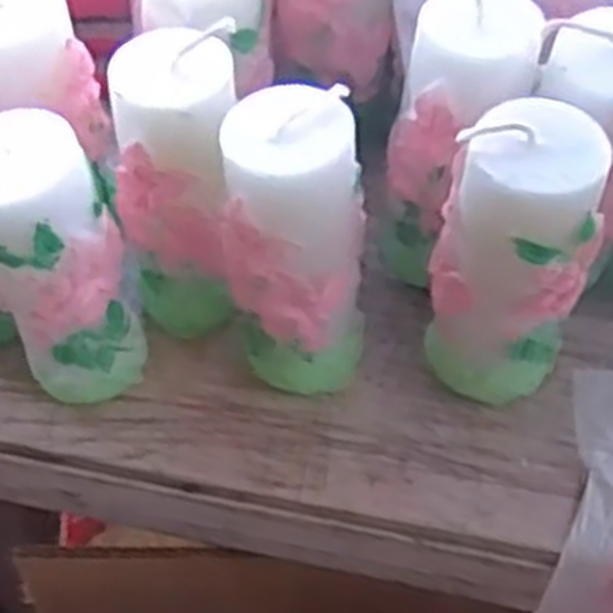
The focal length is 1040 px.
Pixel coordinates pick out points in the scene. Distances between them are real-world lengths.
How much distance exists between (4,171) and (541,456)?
19.9 cm

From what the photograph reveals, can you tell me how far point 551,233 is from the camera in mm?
292

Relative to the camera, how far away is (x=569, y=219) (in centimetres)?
29.0

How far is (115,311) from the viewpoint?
0.334m

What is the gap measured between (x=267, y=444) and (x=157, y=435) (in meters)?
0.038

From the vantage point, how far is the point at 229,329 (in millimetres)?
377

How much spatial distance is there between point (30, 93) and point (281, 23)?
0.346 ft

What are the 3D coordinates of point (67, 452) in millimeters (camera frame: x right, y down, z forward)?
(-83, 51, 355)

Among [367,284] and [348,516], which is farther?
[367,284]

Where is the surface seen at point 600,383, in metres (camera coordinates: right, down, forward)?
(0.101, 0.027, 0.372)

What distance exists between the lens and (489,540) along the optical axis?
1.129 feet

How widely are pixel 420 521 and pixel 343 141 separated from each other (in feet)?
0.422

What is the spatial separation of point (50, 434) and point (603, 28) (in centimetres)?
22.0

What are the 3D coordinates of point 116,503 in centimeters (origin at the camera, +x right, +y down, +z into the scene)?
(-6.9, 7.1, 36.9)

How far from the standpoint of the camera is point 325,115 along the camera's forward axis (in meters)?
0.297

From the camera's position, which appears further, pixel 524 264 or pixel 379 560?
pixel 379 560

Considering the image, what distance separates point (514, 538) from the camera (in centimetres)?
34.4

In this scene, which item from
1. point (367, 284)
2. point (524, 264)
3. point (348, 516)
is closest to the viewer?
point (524, 264)

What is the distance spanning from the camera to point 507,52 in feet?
1.025

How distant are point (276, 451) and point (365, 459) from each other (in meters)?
0.030

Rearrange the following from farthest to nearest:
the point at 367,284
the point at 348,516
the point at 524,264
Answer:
the point at 367,284, the point at 348,516, the point at 524,264

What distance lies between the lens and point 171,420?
360 mm

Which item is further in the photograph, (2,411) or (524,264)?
(2,411)
